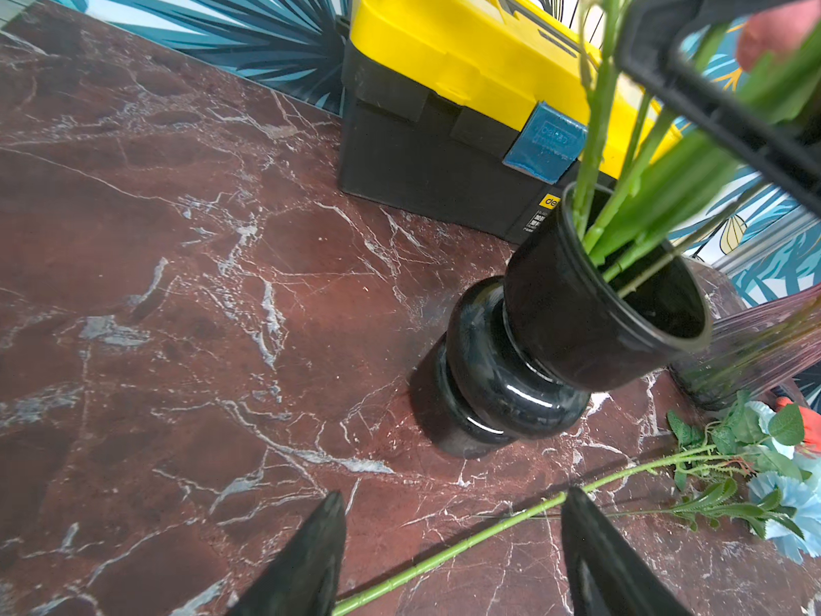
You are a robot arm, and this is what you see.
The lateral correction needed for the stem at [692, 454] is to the right.
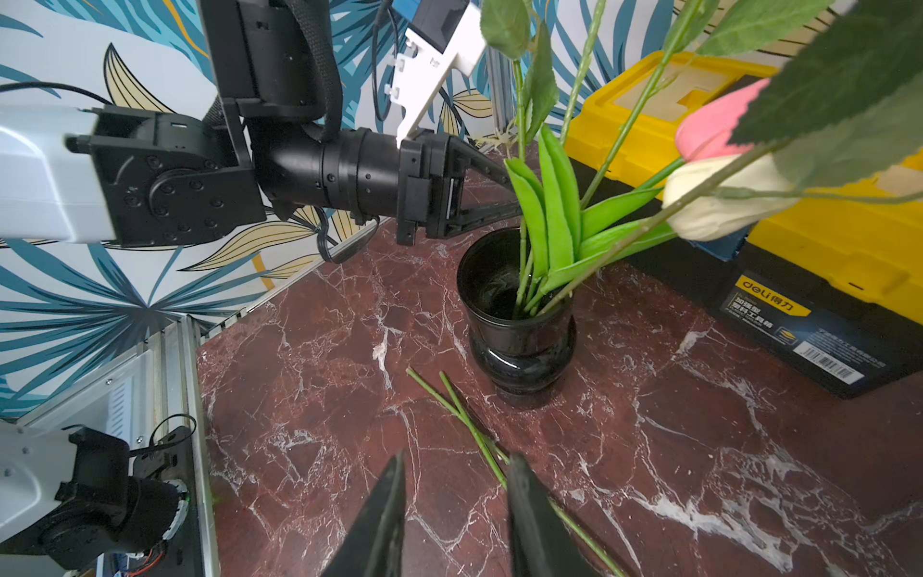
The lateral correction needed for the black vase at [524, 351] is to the right.
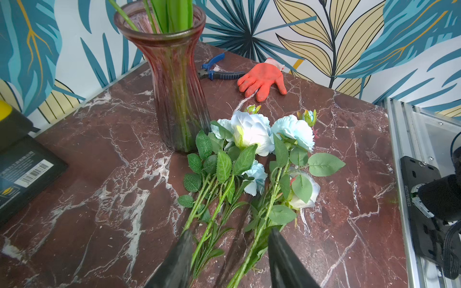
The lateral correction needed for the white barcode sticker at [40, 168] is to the left.
